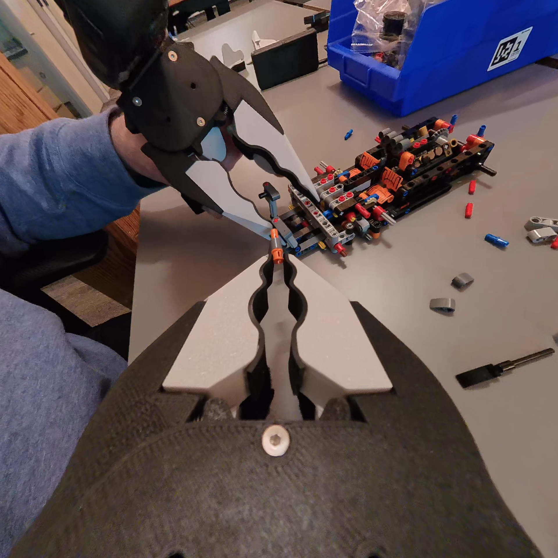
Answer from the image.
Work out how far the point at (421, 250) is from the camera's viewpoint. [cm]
20.6
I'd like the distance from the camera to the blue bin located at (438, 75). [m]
0.284
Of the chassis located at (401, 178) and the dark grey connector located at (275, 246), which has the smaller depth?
dark grey connector
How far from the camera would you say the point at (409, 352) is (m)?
0.074
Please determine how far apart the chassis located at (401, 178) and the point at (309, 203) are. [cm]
8.4
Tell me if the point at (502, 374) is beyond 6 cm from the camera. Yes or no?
yes
